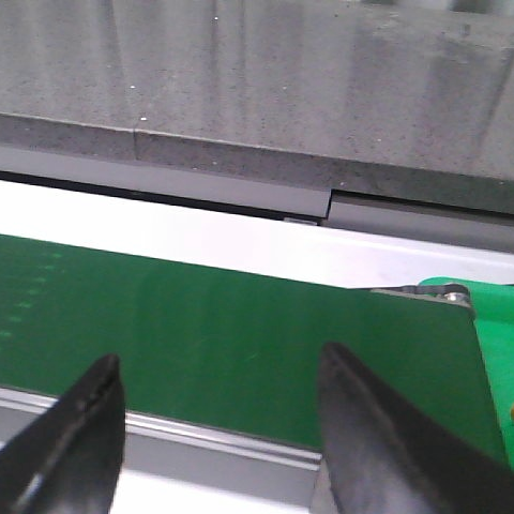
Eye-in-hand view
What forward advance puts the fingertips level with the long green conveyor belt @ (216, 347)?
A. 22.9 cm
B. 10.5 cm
A
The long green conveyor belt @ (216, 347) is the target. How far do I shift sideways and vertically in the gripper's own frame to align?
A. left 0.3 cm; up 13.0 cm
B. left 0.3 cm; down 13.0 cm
B
